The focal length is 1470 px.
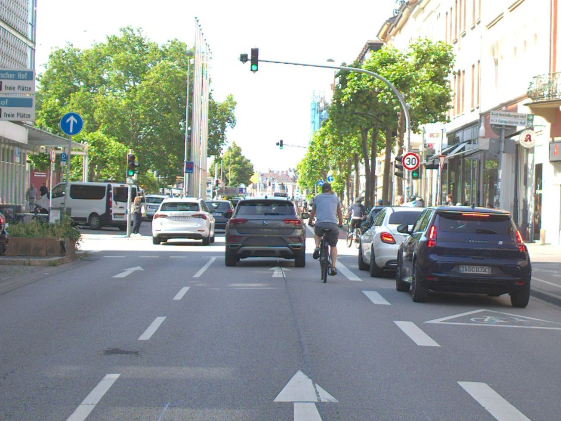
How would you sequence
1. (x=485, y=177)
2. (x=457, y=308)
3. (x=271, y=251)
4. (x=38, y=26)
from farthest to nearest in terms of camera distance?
(x=38, y=26)
(x=485, y=177)
(x=271, y=251)
(x=457, y=308)

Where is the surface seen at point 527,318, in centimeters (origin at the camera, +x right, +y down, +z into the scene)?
(339, 147, 2016)

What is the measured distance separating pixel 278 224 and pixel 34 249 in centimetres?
573

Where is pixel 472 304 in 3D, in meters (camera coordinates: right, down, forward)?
(2.95, 1.43, 22.61)

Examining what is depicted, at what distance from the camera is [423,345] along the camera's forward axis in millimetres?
15767

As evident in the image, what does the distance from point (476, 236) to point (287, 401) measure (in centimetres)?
1148

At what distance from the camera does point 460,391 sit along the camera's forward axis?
40.1ft

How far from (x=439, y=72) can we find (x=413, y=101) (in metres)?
1.45

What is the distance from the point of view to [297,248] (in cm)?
3145

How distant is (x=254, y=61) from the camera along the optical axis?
51780mm

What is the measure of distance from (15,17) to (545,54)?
2739cm

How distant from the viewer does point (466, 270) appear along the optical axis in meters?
22.0

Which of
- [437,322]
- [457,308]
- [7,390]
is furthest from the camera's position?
[457,308]

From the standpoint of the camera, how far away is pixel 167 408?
1081 centimetres

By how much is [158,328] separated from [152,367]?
3.89m

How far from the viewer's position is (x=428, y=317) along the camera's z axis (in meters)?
19.6

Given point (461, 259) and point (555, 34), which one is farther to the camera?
point (555, 34)

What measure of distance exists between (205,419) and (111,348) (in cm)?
497

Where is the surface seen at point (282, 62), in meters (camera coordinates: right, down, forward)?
(0.05, -5.21, 52.16)

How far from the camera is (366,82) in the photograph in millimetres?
56527

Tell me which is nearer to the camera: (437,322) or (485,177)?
(437,322)

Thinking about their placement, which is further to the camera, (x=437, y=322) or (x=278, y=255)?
(x=278, y=255)

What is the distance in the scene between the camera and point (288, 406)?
10892 mm
